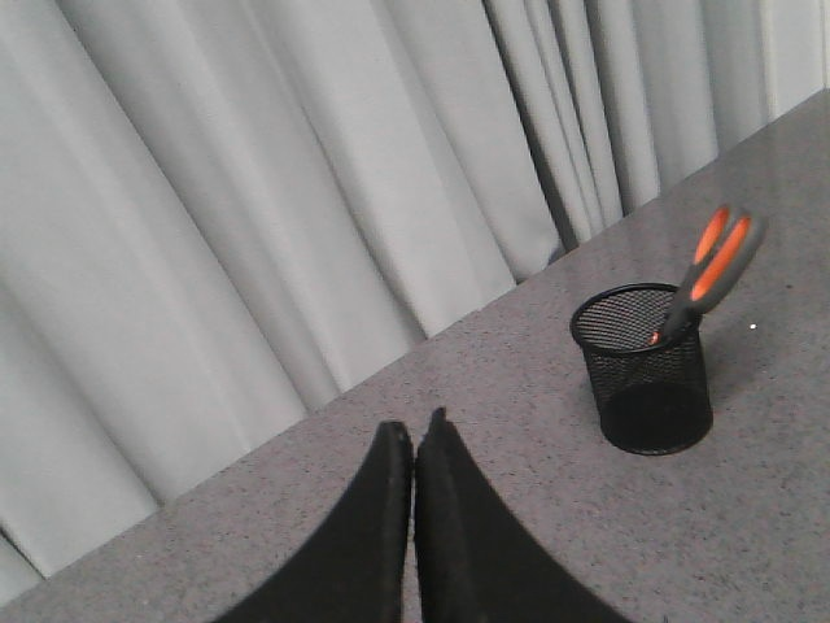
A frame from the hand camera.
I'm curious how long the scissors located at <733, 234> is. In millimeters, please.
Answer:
85 millimeters
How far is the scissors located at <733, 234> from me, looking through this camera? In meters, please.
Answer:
0.401 meters
